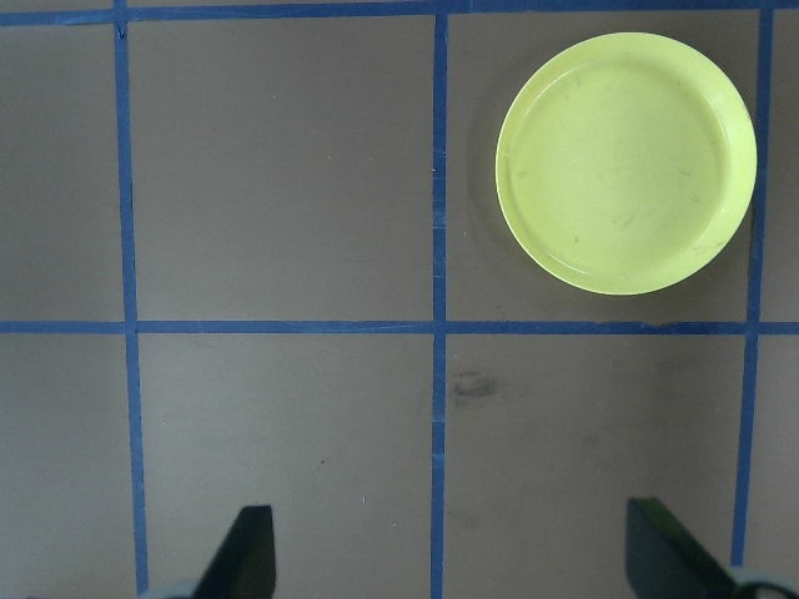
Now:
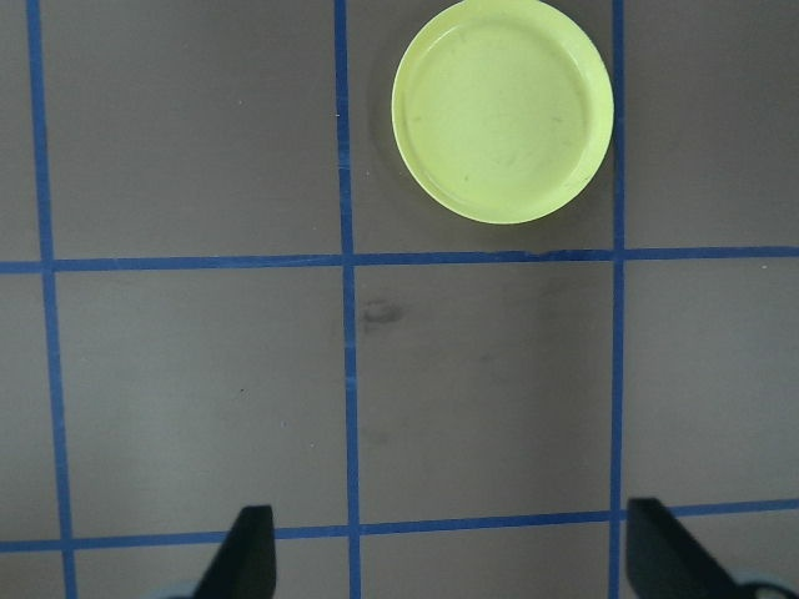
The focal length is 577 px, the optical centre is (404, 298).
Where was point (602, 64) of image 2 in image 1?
[743, 107]
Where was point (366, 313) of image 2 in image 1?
[457, 386]
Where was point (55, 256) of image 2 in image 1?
[138, 317]
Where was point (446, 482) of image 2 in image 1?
[541, 573]
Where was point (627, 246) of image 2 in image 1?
[762, 318]
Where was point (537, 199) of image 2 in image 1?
[659, 264]
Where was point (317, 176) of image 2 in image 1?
[409, 236]
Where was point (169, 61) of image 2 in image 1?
[255, 114]
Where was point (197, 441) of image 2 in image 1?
[276, 512]
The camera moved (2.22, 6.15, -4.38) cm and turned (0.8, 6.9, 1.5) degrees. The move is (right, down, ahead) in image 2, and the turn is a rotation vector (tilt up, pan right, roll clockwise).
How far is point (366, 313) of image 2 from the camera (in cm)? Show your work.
In image 1: (457, 386)
Lens distortion: small
With the camera's turn undone = (457, 386) rotated by (-0.8, -6.9, -1.5) degrees = (390, 393)
Parallax in y = 393 − 313 = 80 px
Pixels from centre = 393 − 298 = 95 px
Depth = (focal length × move down − pixels from centre × move ahead) ÷ parallax = (577 × 6.15 − 95 × (-4.38)) ÷ 80 = (3548.55 − (-416.1)) ÷ 80 = 3964.65 ÷ 80 = 49.6 cm
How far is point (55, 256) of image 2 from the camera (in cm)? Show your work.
In image 1: (138, 317)
Lens distortion: small
With the camera's turn undone = (138, 317) rotated by (-0.8, -6.9, -1.5) degrees = (49, 335)
Parallax in y = 335 − 256 = 79 px
Pixels from centre = 335 − 298 = 37 px
Depth = (focal length × move down − pixels from centre × move ahead) ÷ parallax = (577 × 6.15 − 37 × (-4.38)) ÷ 79 = (3548.55 − (-162.06)) ÷ 79 = 3710.61 ÷ 79 = 47.0 cm
